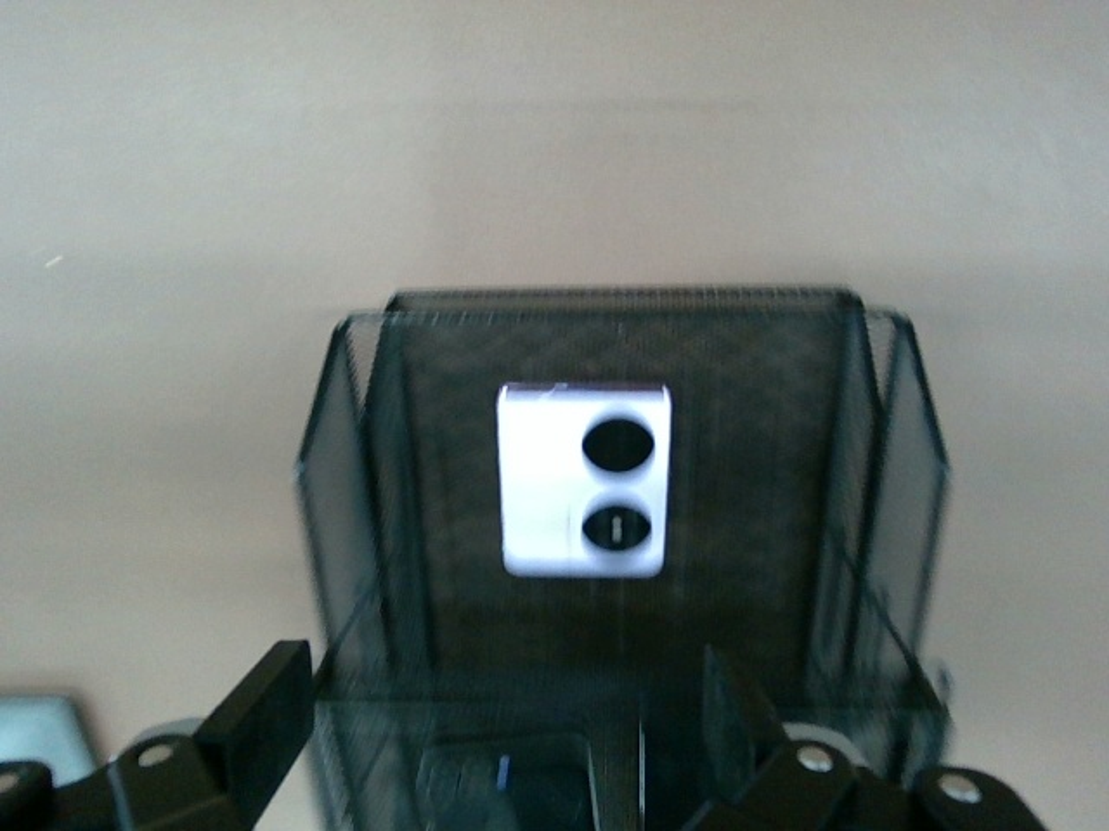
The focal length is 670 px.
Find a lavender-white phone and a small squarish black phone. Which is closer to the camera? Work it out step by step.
Lavender-white phone: at (584, 480), depth ≈ 37.9 cm
Small squarish black phone: at (505, 781), depth ≈ 28.1 cm
Compare the depths: 28.1 < 37.9
Answer: small squarish black phone
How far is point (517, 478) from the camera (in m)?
0.38
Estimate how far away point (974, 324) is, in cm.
34.5
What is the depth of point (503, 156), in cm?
33.4
